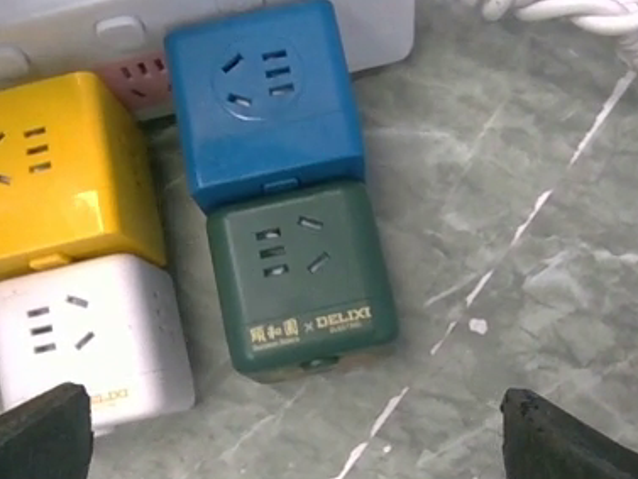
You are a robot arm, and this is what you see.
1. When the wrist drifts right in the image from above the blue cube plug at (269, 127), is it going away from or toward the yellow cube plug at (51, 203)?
away from
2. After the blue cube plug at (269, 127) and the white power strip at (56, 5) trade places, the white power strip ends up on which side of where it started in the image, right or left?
right
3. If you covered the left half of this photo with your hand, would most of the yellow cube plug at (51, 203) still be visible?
no
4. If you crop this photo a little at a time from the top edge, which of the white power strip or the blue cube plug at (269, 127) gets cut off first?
the white power strip
